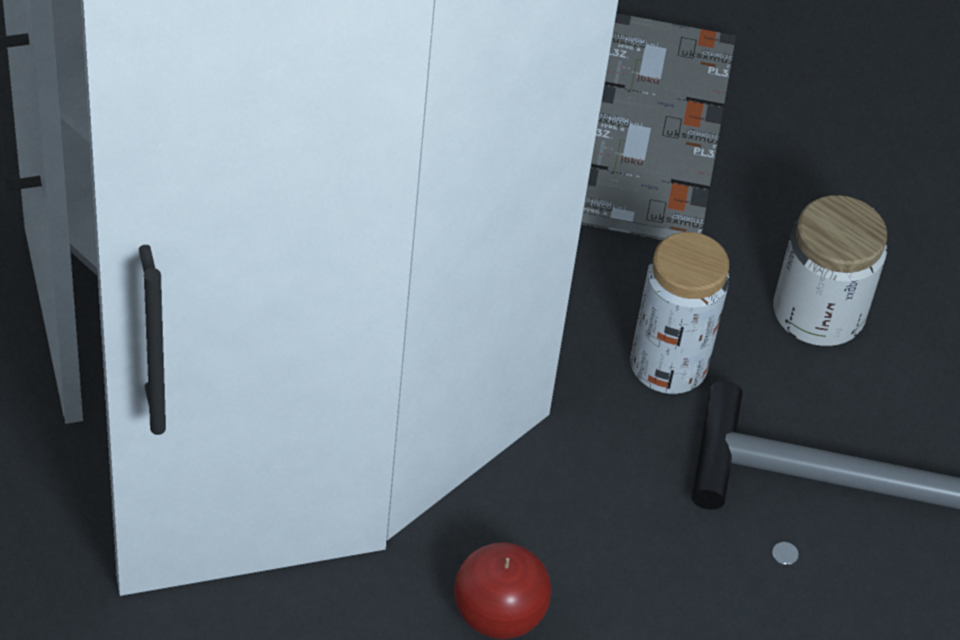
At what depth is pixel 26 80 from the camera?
1857 mm

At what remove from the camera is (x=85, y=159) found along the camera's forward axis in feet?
7.119

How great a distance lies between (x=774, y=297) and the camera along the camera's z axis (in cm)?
219.3

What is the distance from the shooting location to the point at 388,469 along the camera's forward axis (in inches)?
76.03

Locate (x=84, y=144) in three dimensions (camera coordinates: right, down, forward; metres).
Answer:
(-0.328, -0.145, 2.155)

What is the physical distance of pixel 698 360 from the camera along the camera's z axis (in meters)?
2.102

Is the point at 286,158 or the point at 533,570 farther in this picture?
the point at 533,570

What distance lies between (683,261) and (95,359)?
0.484 m

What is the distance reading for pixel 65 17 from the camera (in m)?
2.027

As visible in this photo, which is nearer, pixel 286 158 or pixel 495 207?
pixel 286 158

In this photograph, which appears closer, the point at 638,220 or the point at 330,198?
the point at 330,198

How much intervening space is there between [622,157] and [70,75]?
1.632 ft

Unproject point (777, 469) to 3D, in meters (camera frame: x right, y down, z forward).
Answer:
(0.238, 0.120, 2.081)

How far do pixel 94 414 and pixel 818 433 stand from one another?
58.6 cm

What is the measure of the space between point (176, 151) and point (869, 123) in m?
0.921

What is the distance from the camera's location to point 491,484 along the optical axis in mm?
2067

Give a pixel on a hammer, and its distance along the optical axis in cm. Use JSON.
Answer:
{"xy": [798, 461], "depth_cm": 207.5}

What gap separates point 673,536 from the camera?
205.0 cm
